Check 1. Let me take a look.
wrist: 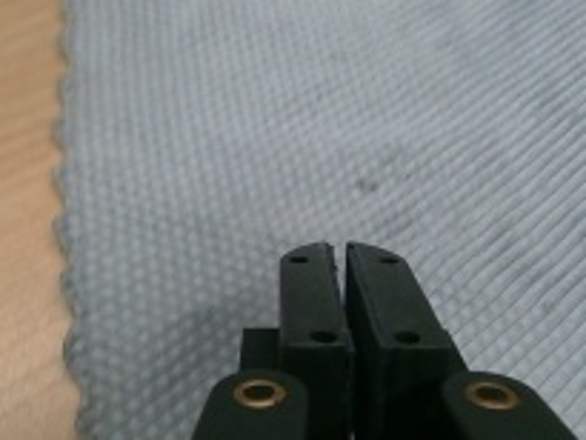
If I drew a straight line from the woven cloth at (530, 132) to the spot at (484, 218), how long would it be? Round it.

4 cm

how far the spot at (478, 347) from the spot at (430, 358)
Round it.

9 cm

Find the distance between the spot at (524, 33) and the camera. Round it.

21 cm

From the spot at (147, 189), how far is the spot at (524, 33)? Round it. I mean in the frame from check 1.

14 cm

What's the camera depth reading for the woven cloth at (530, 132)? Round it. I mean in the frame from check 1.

19 cm

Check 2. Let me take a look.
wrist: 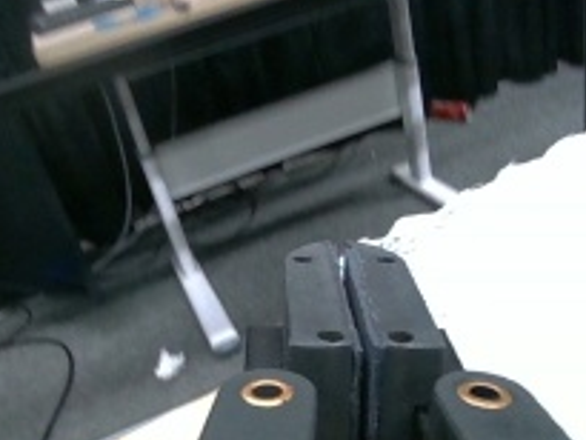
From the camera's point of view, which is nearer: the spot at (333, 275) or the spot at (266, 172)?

The spot at (333, 275)

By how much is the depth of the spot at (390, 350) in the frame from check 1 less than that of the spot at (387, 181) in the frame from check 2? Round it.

187 cm

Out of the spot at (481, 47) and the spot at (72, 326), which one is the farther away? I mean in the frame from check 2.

The spot at (481, 47)

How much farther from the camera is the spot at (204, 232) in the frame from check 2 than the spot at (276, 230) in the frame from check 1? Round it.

175 cm

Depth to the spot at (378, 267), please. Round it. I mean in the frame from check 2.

12 cm

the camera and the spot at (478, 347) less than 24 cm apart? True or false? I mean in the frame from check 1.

True

